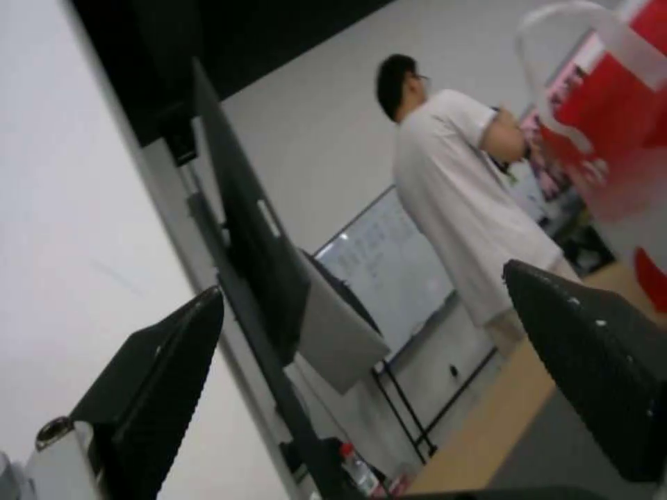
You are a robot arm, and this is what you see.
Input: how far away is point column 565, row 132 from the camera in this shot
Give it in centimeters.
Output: ~45.1 cm
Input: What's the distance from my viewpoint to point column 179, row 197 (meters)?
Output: ~3.231 m
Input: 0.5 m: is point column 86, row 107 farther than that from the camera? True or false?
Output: True
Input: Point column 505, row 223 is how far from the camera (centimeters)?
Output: ~119.5 cm
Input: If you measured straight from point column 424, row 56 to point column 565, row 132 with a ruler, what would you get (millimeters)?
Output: ~4200 mm
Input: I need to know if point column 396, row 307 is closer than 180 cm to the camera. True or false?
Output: False
